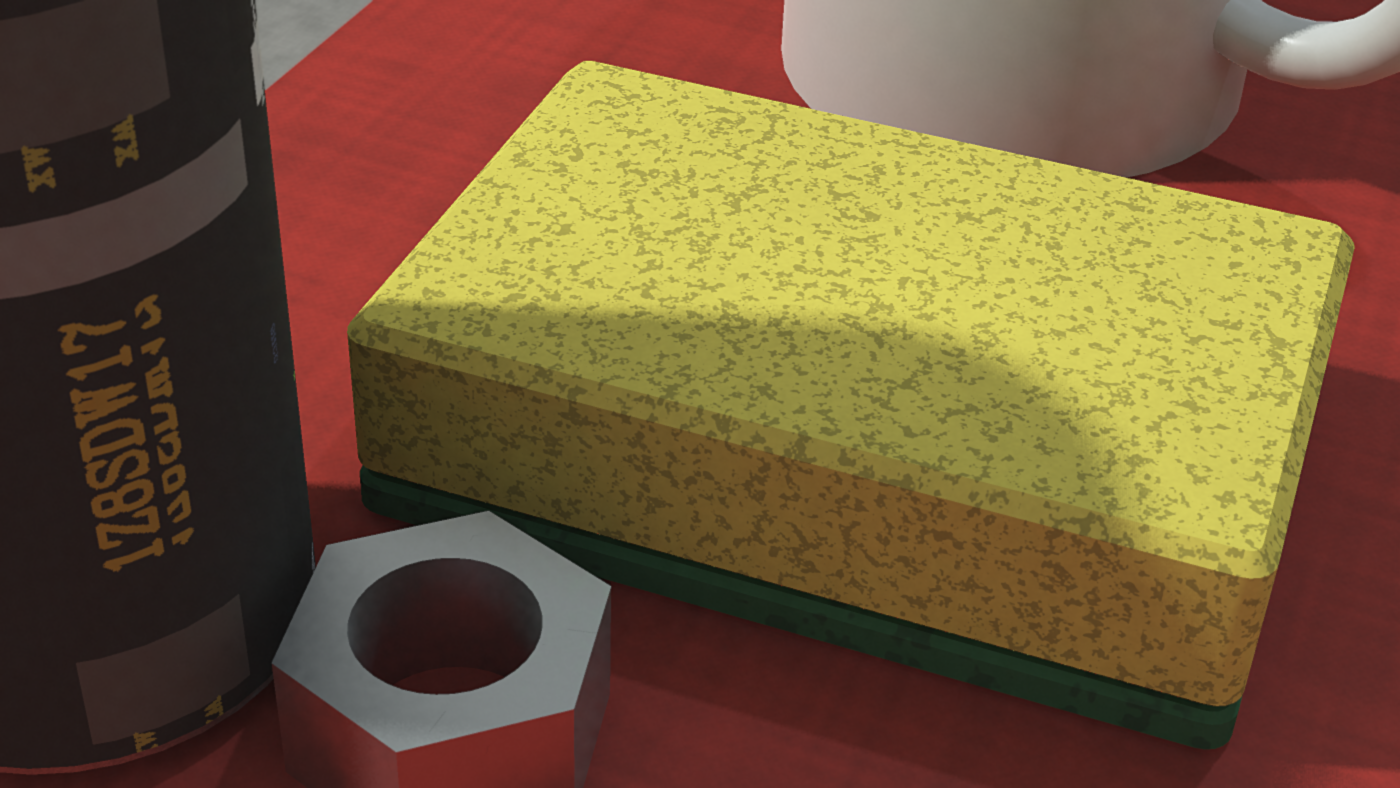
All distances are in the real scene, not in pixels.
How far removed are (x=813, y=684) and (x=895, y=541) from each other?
2.1 centimetres

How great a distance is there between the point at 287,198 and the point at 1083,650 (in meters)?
0.146

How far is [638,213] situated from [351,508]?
0.051 m

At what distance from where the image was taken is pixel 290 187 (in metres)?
0.323

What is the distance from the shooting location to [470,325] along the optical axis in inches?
9.78

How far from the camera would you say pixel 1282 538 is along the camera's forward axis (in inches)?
8.91

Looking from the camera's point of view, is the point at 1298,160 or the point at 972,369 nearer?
the point at 972,369

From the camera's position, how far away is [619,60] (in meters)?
0.357

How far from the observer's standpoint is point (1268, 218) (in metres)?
0.272

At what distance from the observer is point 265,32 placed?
2000 millimetres

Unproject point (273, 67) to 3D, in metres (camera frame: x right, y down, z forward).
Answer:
(-0.389, -0.298, 1.950)

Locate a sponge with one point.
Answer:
(866, 389)

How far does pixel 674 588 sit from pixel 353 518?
0.139 feet

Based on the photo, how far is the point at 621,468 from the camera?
0.803 ft

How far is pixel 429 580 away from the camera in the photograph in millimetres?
236

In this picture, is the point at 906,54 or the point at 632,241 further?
the point at 906,54

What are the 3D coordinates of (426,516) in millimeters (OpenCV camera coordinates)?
(-33, 15, 261)

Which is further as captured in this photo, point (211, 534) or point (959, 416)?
point (959, 416)
